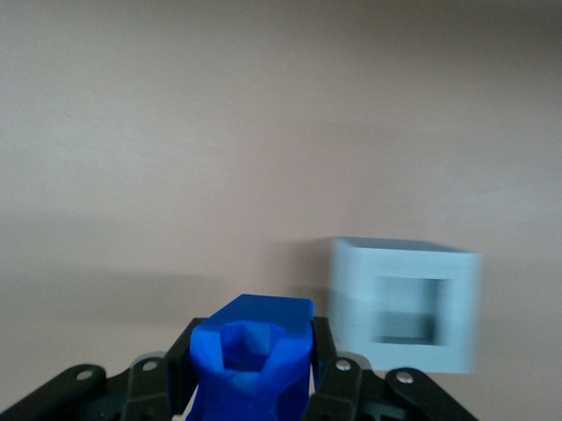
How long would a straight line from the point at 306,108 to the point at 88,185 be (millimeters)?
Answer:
215 millimeters
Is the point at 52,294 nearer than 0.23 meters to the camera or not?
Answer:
no
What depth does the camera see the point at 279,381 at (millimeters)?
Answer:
111 millimeters
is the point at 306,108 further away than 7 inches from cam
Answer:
yes
